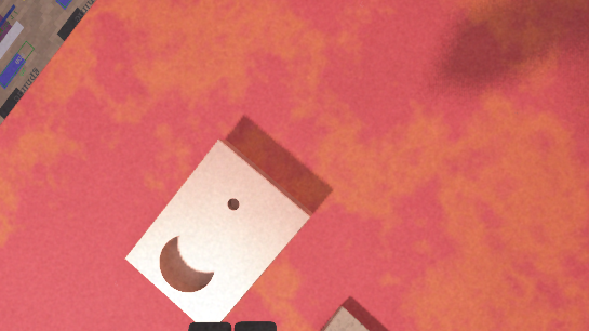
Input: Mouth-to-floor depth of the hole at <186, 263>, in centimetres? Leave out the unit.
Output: 1.0
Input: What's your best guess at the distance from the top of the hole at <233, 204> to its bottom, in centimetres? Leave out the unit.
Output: 0.7
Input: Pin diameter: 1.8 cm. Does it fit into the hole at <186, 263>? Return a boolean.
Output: True
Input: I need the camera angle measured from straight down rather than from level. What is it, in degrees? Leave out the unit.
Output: 6
